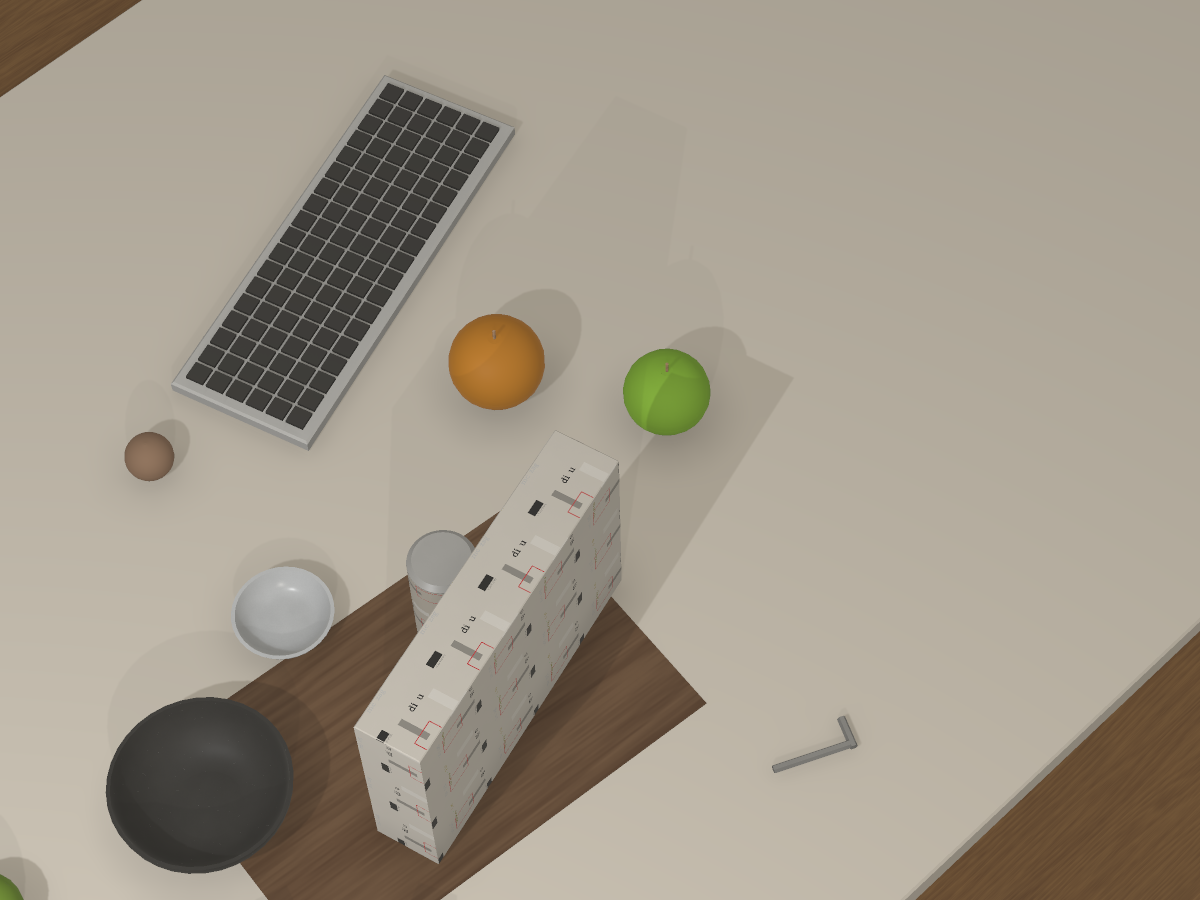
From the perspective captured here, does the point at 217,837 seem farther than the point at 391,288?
No

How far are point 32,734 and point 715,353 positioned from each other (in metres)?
0.632

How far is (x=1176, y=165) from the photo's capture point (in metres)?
2.302

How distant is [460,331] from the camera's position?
2161 mm

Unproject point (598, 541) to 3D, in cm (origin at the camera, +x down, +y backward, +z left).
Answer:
(6.8, -199.2, 0.1)

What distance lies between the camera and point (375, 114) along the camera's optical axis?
7.625ft

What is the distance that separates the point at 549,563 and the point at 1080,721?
0.444 meters

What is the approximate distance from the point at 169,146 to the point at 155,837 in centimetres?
65.1

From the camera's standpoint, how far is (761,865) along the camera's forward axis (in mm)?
1985

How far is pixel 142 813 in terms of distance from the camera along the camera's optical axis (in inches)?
78.77

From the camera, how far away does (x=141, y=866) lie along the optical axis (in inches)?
78.46

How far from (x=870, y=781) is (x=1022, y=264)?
0.495 m

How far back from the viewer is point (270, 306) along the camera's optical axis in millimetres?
2224

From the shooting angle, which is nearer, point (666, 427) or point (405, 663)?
point (405, 663)

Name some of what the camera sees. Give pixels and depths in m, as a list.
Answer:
- hex key [821, 752]: 2.023 m
- ball [149, 456]: 2.130 m

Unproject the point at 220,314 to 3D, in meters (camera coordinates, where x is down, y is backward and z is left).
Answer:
(-0.113, -2.224, 0.316)

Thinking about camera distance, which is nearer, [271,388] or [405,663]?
[405,663]

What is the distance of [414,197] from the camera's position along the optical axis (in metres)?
2.278
